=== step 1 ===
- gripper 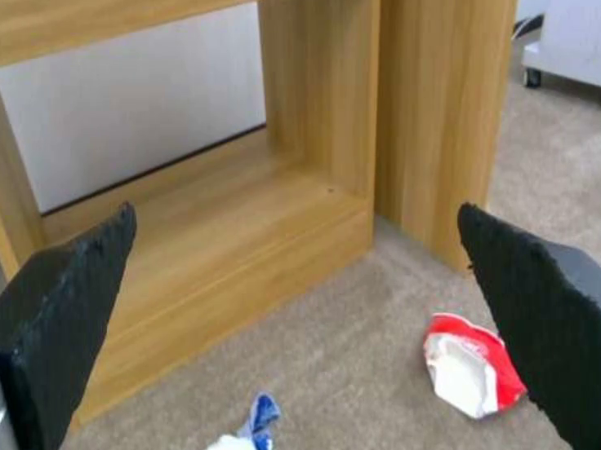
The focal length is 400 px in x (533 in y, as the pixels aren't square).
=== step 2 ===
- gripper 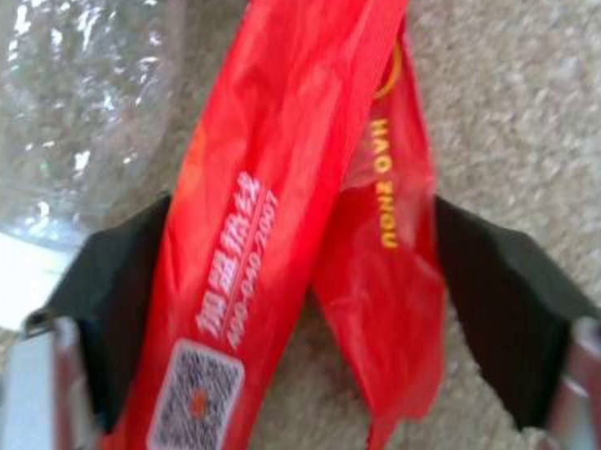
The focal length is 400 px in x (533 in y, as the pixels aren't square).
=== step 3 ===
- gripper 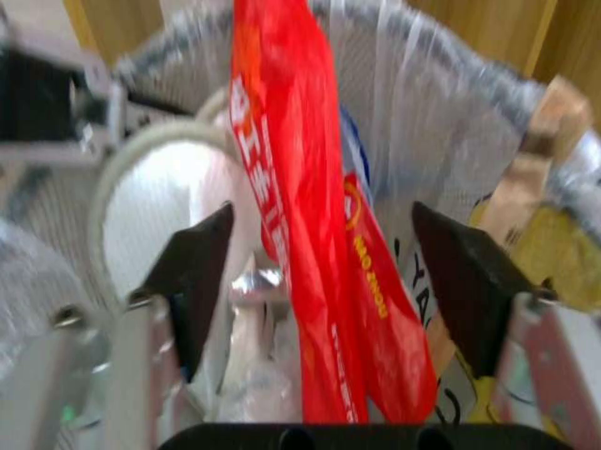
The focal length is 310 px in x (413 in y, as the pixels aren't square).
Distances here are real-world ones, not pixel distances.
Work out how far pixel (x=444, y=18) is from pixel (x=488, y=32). About 11.6 cm
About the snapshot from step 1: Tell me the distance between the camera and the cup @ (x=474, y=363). About 54.5 cm
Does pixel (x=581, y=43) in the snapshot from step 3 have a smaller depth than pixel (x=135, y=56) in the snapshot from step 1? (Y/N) Y
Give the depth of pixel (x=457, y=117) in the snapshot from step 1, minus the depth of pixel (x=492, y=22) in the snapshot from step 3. 18.0 cm
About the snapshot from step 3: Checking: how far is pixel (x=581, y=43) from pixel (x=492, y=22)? About 12.3 cm
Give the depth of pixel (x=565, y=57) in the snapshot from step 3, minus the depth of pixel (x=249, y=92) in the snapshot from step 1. -64.3 cm
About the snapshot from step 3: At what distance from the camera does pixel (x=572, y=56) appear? About 45.4 cm
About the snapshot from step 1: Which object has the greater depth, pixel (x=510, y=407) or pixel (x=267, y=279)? Pixel (x=267, y=279)
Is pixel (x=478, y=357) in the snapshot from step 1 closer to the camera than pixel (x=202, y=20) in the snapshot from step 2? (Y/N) N
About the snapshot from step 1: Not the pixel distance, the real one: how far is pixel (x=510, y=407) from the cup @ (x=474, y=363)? About 6.9 cm
